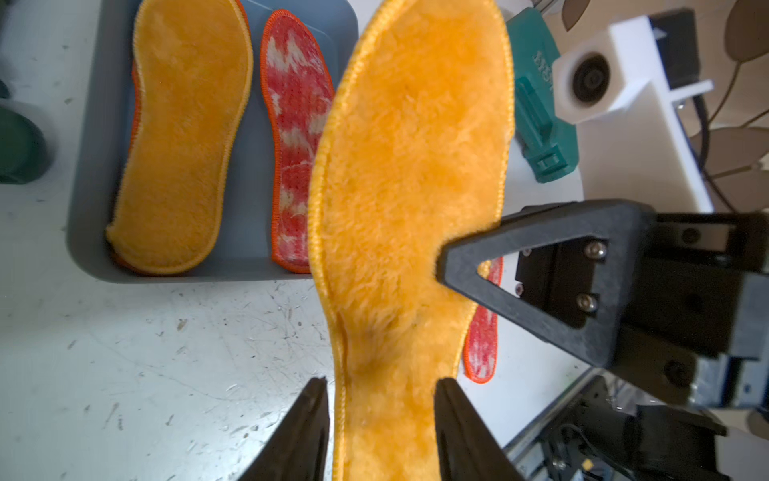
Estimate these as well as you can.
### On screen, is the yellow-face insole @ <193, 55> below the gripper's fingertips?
No.

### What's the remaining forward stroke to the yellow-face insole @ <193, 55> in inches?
7.6 inches.

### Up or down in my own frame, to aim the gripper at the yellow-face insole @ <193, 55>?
Up.

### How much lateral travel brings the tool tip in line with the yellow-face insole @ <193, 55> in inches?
Left: 6.0 inches.

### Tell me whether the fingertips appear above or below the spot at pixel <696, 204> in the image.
Below.

